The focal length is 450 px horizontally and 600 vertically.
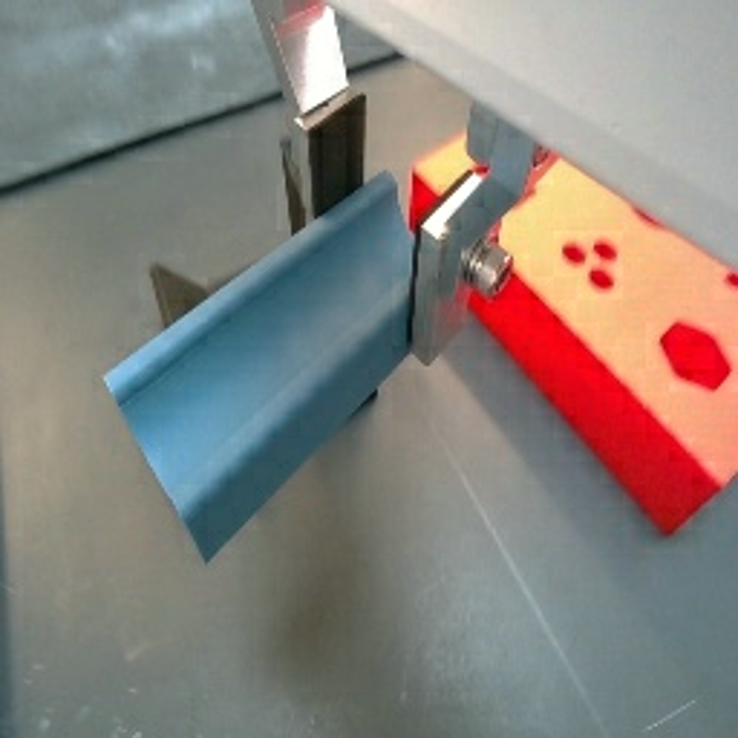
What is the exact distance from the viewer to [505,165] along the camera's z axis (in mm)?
113

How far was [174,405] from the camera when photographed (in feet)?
0.367

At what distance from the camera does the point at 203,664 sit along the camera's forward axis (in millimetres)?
219

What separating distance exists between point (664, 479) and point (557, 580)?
0.223 feet

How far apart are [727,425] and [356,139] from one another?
21.2 cm

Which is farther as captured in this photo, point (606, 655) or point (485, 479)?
point (485, 479)

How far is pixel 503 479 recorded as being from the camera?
0.862 feet

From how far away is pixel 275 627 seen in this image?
227 mm

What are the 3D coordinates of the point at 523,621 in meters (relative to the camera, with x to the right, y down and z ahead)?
(0.083, 0.096, 0.227)

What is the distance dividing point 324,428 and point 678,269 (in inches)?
9.91

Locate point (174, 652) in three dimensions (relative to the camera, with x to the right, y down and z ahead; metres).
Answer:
(-0.092, 0.106, 0.221)

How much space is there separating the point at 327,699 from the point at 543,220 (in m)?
0.245

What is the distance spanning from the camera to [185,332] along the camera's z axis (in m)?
0.116

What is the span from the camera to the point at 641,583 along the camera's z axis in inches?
9.25

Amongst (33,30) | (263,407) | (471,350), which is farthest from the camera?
(33,30)

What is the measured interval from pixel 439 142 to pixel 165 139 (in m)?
0.256

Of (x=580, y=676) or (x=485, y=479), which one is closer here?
(x=580, y=676)

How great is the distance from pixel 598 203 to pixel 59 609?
0.367m

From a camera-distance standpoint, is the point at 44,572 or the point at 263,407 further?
the point at 44,572

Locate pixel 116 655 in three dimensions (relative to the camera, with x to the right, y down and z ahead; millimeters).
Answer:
(-121, 107, 221)

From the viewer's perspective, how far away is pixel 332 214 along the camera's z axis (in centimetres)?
14.7

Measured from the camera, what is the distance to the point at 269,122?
0.432 m

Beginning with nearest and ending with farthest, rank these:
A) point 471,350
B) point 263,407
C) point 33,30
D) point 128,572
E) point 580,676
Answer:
1. point 263,407
2. point 580,676
3. point 128,572
4. point 471,350
5. point 33,30
